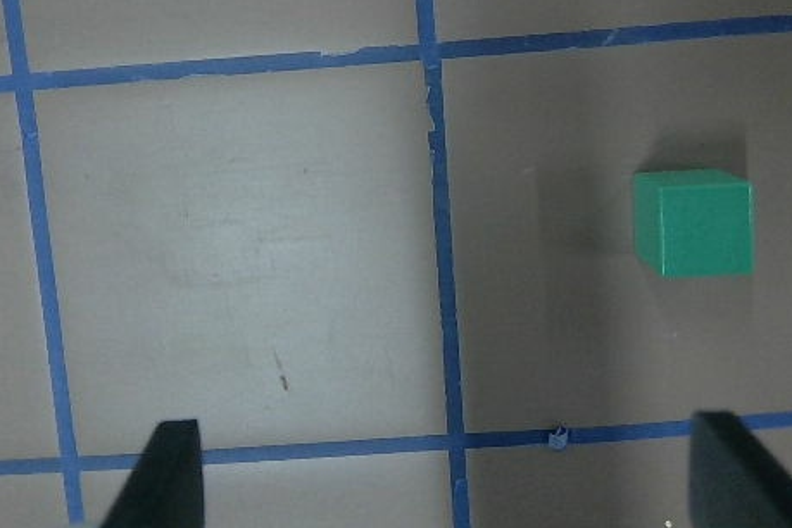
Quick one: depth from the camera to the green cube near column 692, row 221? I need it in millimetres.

417 millimetres.

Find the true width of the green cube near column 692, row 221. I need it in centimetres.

6.2 centimetres.

